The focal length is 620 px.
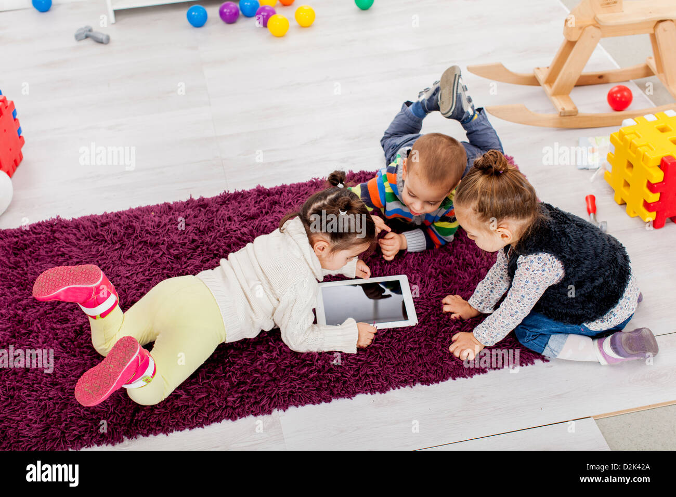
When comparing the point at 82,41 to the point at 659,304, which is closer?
the point at 659,304

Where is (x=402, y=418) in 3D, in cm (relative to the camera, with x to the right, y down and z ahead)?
(15, 40, 147)

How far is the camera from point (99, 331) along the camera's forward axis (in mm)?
1455

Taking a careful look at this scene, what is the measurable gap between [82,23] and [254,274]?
6.07 ft

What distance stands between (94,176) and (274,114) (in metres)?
0.67

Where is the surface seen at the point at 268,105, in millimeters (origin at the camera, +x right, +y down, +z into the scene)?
(-262, -535, 2326)

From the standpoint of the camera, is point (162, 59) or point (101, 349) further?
point (162, 59)

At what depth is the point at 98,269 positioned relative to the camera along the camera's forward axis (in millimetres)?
1376

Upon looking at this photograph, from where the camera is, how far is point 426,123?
2.21 m

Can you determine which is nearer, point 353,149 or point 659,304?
point 659,304

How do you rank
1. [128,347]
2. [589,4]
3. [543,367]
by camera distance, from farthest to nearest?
[589,4], [543,367], [128,347]

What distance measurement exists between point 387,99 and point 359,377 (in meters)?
1.20

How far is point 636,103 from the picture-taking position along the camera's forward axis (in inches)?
88.9

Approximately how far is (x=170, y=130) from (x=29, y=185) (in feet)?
1.65

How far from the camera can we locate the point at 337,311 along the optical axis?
1.65 m

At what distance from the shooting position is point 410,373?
153 centimetres

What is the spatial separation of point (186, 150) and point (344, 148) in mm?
551

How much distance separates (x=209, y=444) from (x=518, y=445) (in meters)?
0.71

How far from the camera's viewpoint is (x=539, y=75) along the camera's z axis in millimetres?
2320

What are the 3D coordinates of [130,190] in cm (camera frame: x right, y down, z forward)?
(-68, -19, 203)

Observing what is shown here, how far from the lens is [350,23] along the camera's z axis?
2.70m

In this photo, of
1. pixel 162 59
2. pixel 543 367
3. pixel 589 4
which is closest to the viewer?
pixel 543 367
